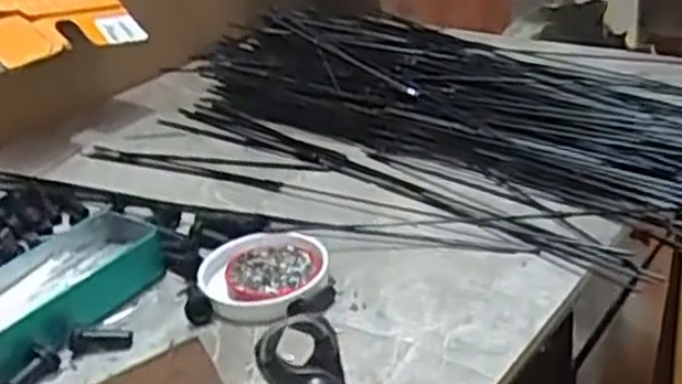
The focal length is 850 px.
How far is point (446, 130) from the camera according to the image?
29.63 inches

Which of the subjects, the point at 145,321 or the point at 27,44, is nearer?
the point at 145,321

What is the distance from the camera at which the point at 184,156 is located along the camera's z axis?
0.832 metres

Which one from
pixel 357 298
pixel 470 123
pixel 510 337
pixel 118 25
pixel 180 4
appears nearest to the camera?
pixel 510 337

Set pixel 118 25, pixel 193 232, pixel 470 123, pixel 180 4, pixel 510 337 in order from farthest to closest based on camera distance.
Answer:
pixel 180 4 → pixel 118 25 → pixel 470 123 → pixel 193 232 → pixel 510 337

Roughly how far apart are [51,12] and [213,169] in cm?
25.3

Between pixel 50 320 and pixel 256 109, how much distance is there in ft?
1.205

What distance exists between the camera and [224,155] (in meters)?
0.820

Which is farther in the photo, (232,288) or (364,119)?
(364,119)

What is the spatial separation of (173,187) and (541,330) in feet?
1.262

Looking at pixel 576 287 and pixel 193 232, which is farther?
pixel 193 232

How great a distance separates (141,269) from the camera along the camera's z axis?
0.630 meters

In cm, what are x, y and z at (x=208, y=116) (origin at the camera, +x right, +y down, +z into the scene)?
(-14.2, -8.1, 91.5)

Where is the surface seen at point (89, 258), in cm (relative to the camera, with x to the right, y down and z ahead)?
(-18.6, 4.9, 64.6)

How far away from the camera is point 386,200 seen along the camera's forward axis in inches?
27.58

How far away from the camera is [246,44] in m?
0.956

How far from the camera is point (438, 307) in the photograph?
0.560 m

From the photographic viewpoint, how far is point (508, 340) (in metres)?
0.527

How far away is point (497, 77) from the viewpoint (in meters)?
0.818

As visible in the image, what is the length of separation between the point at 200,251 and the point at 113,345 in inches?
4.30

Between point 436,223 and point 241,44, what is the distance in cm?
40.5

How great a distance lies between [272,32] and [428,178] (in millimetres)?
316

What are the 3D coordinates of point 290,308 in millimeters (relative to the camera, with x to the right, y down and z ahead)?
(-33, 77, 564)
